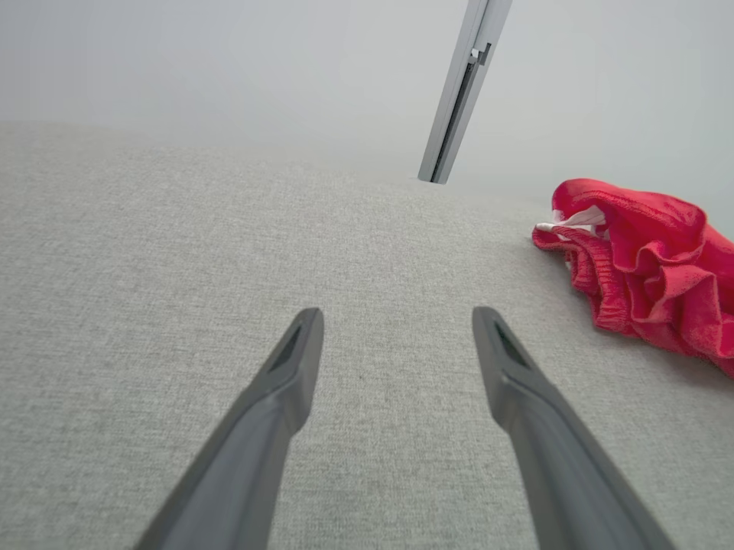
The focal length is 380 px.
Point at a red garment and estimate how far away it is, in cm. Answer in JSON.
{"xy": [683, 292], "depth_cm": 22.7}
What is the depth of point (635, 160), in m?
0.826
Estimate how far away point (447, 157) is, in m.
0.777
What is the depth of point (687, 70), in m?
0.714
